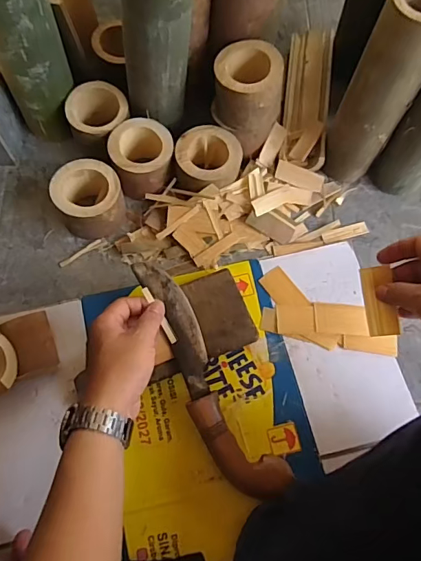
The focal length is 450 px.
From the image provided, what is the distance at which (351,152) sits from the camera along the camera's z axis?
65.3 centimetres

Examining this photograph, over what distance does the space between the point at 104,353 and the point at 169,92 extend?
0.382 meters

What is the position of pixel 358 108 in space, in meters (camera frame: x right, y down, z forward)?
(0.192, -0.224, 0.584)

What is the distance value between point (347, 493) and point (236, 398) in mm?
176

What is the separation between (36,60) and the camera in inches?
23.18

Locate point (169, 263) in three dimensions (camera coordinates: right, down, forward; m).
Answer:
(-0.060, -0.025, 0.655)

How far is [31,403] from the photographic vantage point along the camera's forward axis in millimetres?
571

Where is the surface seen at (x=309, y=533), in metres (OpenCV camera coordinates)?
(0.100, 0.257, 0.456)

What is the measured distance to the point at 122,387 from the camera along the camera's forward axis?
41.9 centimetres

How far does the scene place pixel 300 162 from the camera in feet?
2.279

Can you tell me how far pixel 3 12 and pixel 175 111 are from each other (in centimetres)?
24.4

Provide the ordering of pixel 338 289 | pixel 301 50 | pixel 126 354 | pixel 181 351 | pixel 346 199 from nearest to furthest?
pixel 126 354 → pixel 181 351 → pixel 338 289 → pixel 346 199 → pixel 301 50

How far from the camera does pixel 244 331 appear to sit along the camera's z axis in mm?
584

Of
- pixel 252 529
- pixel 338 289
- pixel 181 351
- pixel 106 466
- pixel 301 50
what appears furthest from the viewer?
pixel 301 50

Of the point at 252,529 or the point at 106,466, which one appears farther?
the point at 252,529

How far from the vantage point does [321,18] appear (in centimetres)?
84.7

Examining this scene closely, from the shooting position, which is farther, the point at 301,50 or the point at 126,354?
the point at 301,50

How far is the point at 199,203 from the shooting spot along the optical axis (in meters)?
0.642

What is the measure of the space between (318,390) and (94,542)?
13.58 inches

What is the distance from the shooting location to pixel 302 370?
1.969 ft

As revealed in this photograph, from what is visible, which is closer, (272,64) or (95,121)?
(272,64)

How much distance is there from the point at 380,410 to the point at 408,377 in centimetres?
6.3

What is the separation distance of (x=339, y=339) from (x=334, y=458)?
153 mm
